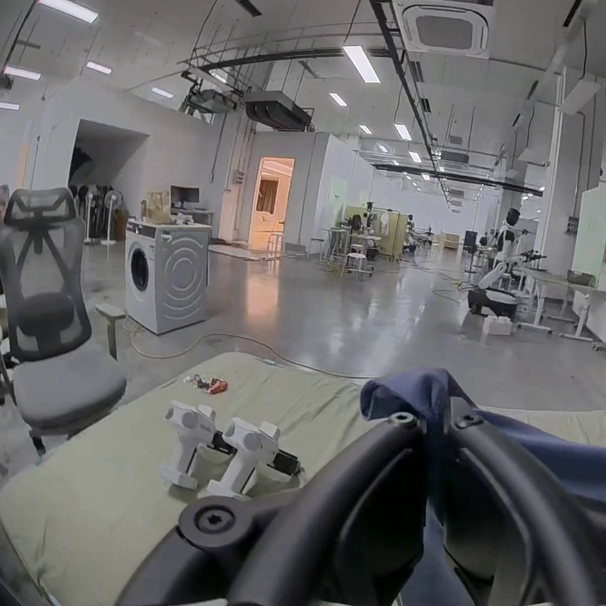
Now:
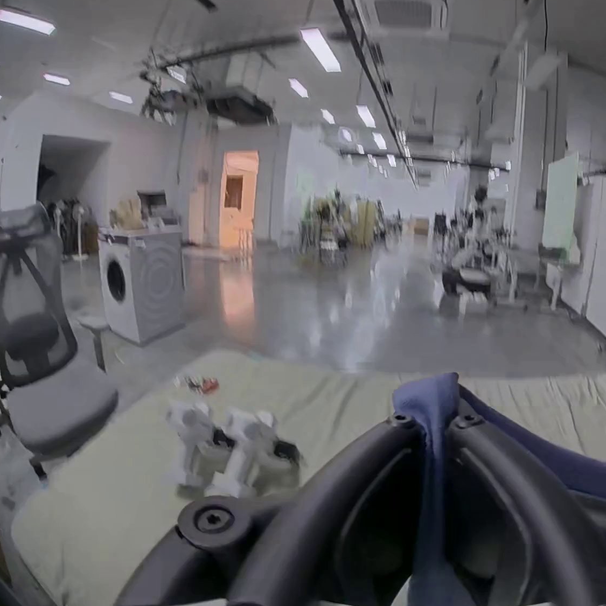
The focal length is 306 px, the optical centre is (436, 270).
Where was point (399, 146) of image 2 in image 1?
[435, 162]
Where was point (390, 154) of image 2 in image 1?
[425, 170]
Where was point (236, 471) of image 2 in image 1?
[232, 480]
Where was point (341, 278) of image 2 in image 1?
[366, 289]
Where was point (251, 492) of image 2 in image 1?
[247, 499]
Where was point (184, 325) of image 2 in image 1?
[204, 321]
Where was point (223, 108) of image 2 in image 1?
[262, 112]
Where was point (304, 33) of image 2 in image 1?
[346, 46]
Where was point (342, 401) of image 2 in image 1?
[353, 417]
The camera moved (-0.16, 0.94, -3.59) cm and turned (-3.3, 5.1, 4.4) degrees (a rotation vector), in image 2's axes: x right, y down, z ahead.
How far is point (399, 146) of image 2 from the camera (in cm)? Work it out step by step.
In image 1: (435, 162)
Lens distortion: too large to triangulate
Estimated depth ~ 735.1 cm
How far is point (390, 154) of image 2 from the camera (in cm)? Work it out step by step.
In image 1: (425, 170)
Lens distortion: small
With the camera's turn undone = (425, 170) rotated by (3.3, -5.1, -4.4) degrees = (388, 151)
Disparity in y = 151 - 154 = -3 px, too small to triangulate
Estimated depth ~ 744.5 cm
